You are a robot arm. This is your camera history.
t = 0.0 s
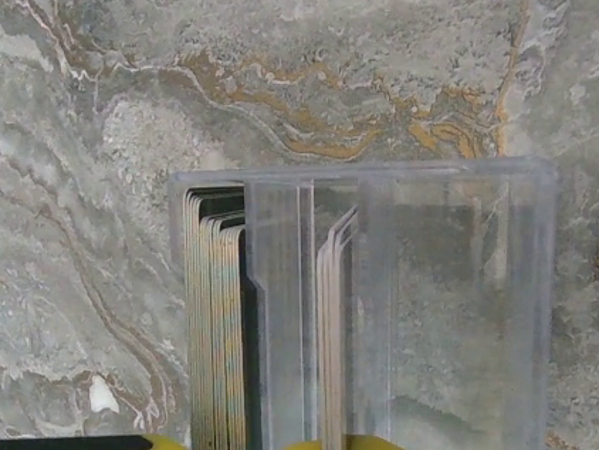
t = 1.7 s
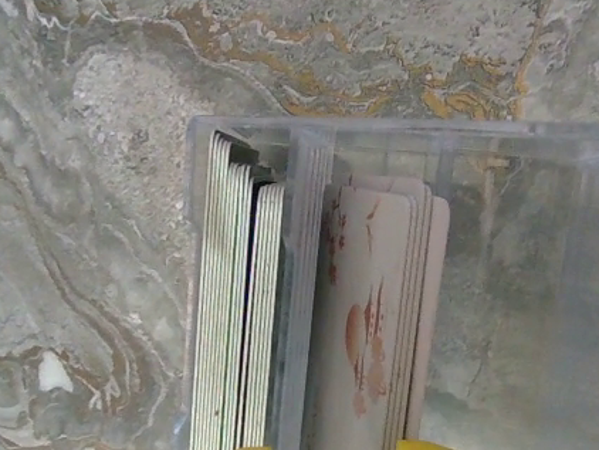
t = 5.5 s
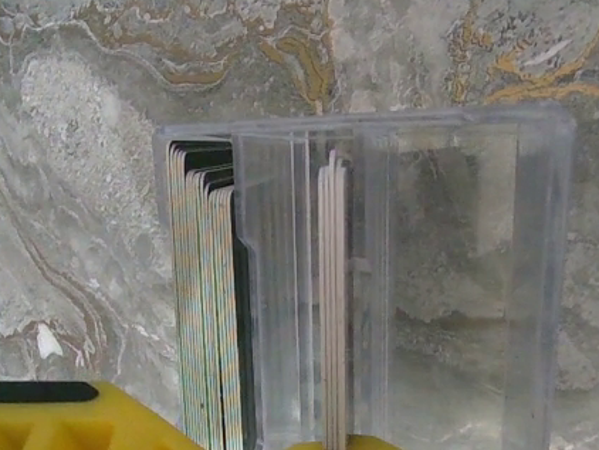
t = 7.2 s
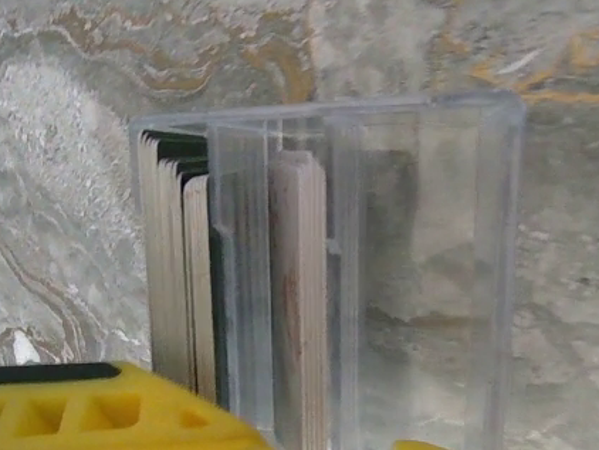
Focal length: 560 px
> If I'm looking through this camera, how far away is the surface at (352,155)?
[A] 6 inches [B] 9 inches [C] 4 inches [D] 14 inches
[A]
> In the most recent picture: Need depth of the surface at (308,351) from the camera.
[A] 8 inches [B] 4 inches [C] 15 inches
[B]
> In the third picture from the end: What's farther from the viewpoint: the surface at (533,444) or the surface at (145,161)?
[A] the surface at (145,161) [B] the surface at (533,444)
[A]
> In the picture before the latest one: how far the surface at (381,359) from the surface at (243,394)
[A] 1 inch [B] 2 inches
[B]
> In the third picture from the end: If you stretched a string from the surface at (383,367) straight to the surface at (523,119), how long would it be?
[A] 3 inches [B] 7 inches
[A]
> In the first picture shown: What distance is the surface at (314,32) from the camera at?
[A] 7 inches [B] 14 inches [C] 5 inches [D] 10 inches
[A]
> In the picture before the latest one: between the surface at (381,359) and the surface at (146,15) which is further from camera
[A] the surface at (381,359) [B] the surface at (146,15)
[B]
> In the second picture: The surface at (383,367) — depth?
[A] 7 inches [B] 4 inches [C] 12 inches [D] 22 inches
[B]
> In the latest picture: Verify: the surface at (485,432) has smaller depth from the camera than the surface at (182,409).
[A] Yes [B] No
[B]
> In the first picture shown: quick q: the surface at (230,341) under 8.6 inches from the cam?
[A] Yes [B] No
[A]
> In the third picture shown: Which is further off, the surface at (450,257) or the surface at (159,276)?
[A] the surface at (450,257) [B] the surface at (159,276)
[B]
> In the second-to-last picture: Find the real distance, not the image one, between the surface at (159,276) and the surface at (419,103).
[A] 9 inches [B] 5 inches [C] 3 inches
[B]
